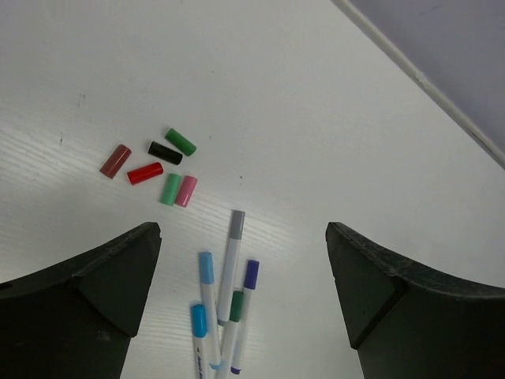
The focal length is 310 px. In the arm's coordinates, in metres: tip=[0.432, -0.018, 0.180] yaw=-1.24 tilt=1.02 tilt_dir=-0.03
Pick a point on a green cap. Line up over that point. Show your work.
Green cap: pixel (235, 312)
Where the gripper would land: (160, 217)
Error right in the image ≈ 0.077 m
Error up in the image ≈ -0.104 m
Image right, in the arm's axes = (cos(yaw), sin(yaw)) = (cos(-1.24), sin(-1.24)) = (0.325, -0.946)
Image up, in the arm's axes = (-sin(yaw), cos(yaw)) = (0.946, 0.325)
Move = error right * image right + error up * image up = 0.077 * (0.325, -0.946) + (-0.104) * (0.946, 0.325) = (-0.073, -0.107) m
New position = tip + move = (0.432, -0.018) + (-0.073, -0.107) = (0.359, -0.125) m
Length of the move = sqrt((-0.073)^2 + (-0.107)^2) = 0.130 m
Lined up already (within 0.02 m)? 0.130 >= 0.02, so no
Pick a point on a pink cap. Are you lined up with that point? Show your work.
Pink cap: pixel (190, 181)
Where the gripper would land: (160, 217)
Error right in the image ≈ 0.027 m
Error up in the image ≈ 0.033 m
Image right, in the arm's axes = (cos(yaw), sin(yaw)) = (cos(-1.24), sin(-1.24)) = (0.325, -0.946)
Image up, in the arm's axes = (-sin(yaw), cos(yaw)) = (0.946, 0.325)
Move = error right * image right + error up * image up = 0.027 * (0.325, -0.946) + 0.033 * (0.946, 0.325) = (0.040, -0.015) m
New position = tip + move = (0.432, -0.018) + (0.040, -0.015) = (0.472, -0.033) m
Length of the move = sqrt(0.040^2 + (-0.015)^2) = 0.043 m
Lined up (within 0.02 m)? 0.043 >= 0.02, so no
